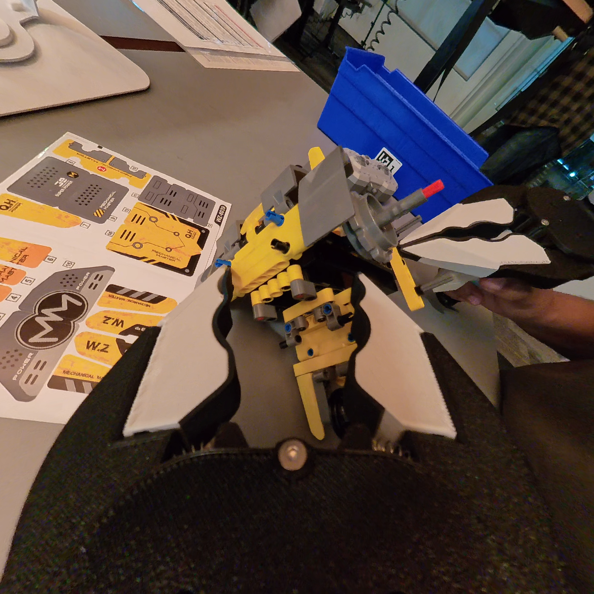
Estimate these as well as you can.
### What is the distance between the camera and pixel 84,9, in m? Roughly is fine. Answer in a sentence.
The z-distance from the camera to pixel 84,9 is 0.28 metres.

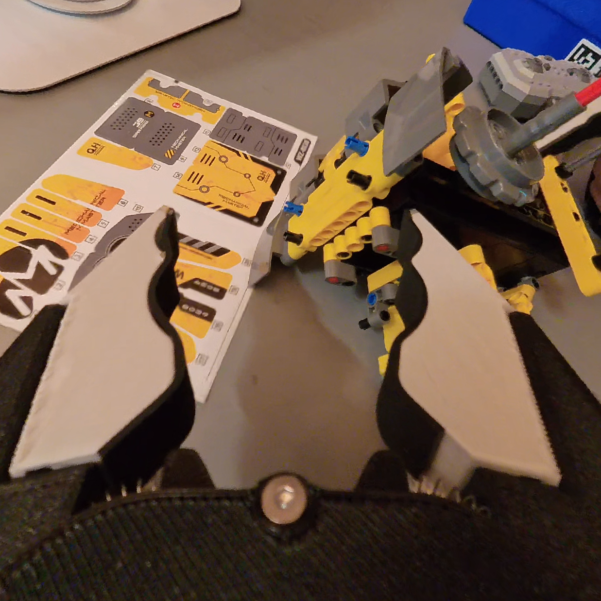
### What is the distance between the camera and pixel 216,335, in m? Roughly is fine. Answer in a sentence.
The z-distance from the camera to pixel 216,335 is 0.19 metres.

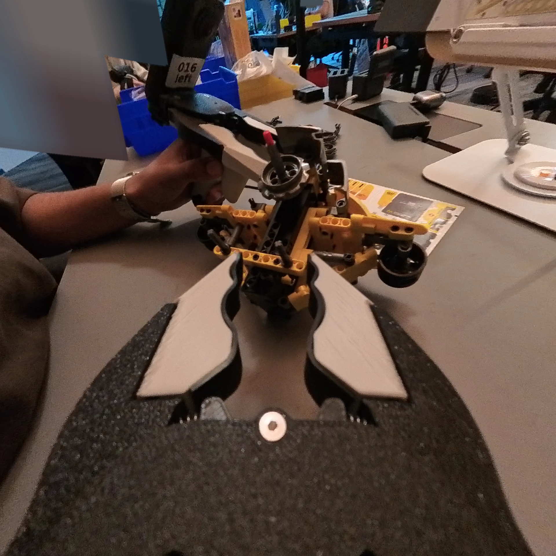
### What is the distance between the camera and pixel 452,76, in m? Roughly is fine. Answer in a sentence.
The z-distance from the camera to pixel 452,76 is 2.98 metres.

